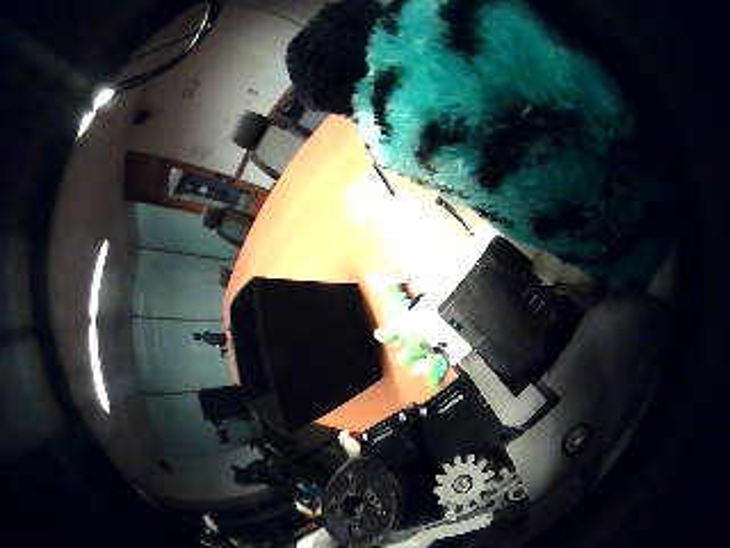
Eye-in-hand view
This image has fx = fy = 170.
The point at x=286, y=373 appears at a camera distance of 23 cm.
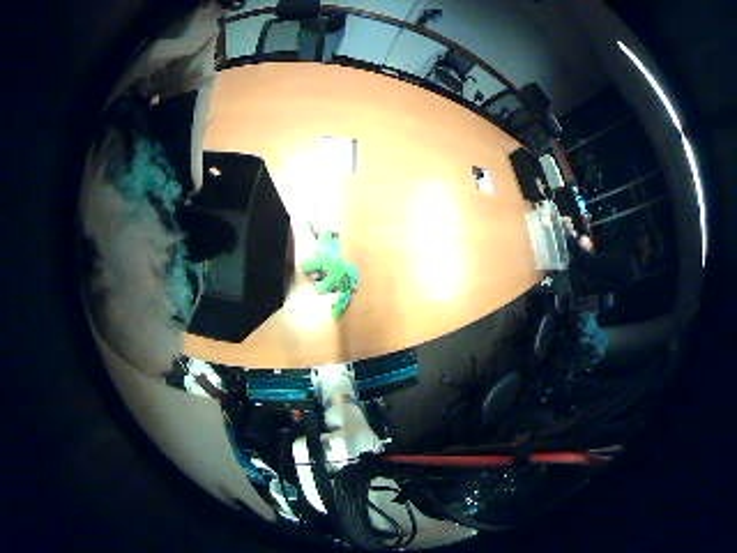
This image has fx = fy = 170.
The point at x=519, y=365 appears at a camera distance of 173 cm.
